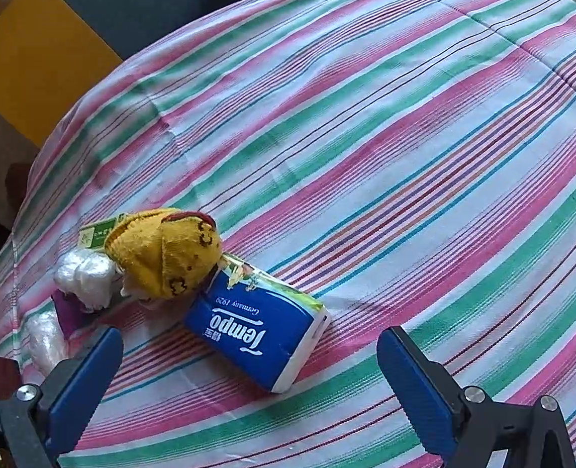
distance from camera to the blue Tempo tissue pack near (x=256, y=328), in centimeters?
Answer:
About 15.5 cm
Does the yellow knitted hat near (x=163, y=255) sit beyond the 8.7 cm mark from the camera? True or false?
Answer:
True
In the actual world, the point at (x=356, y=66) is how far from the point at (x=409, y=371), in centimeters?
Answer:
About 24.8 cm
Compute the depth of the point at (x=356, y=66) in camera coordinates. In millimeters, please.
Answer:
About 242 mm
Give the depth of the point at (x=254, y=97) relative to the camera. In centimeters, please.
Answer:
About 27.1 cm
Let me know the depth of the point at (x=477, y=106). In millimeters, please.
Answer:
About 186 mm
